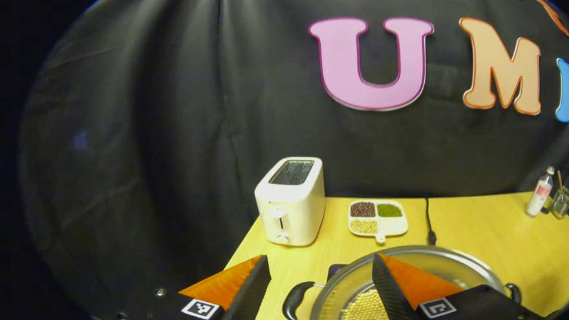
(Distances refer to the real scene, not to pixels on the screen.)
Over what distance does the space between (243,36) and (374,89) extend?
41.6 centimetres

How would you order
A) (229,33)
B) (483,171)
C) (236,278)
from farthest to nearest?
1. (229,33)
2. (483,171)
3. (236,278)

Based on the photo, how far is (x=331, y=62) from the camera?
1.466ft

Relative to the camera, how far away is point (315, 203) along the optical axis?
1.509 ft

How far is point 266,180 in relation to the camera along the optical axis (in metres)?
0.472

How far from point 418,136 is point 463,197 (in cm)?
31.8

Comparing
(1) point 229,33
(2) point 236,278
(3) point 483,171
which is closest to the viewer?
(2) point 236,278

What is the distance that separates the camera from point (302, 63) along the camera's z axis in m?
0.472

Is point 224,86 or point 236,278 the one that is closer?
point 236,278

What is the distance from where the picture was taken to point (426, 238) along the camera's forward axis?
38.0 centimetres

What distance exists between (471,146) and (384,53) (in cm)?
36.4

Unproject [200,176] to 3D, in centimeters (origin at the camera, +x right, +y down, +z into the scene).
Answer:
(-26.0, 5.4, 59.5)

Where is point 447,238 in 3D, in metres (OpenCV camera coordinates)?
(0.389, 0.218, 0.355)

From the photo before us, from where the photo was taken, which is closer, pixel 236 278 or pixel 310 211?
pixel 236 278

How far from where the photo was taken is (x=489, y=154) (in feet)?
1.215

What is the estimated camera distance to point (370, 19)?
35.6 cm

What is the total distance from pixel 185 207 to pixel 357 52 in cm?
66.1

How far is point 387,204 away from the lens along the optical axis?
1.715 ft

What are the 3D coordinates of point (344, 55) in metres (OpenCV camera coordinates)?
(0.132, -0.287, 0.422)

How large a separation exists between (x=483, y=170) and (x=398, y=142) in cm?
31.0

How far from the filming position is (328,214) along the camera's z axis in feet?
1.800

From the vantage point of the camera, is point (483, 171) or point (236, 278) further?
point (483, 171)

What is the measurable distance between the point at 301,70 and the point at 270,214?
0.397 m
